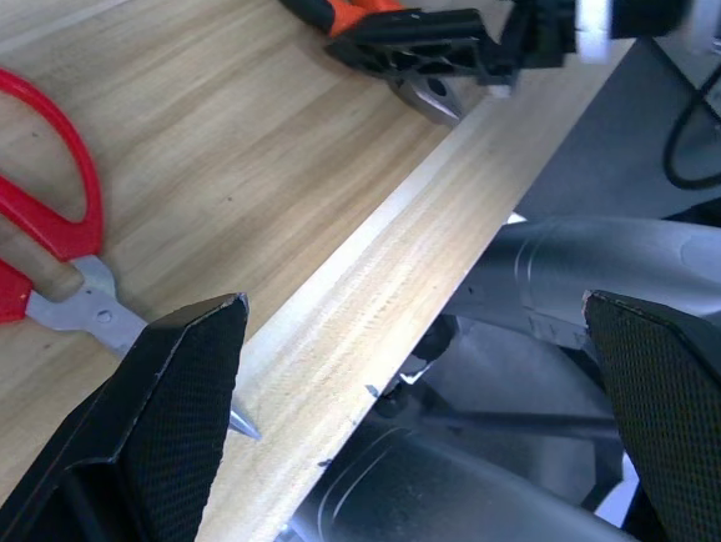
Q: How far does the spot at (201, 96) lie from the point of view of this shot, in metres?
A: 0.214 m
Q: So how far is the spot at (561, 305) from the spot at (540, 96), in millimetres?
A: 153 mm
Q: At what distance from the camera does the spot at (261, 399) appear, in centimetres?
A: 18.8 cm
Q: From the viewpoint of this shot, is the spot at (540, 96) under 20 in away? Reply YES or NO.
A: YES
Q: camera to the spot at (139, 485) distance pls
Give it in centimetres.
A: 6.1 cm
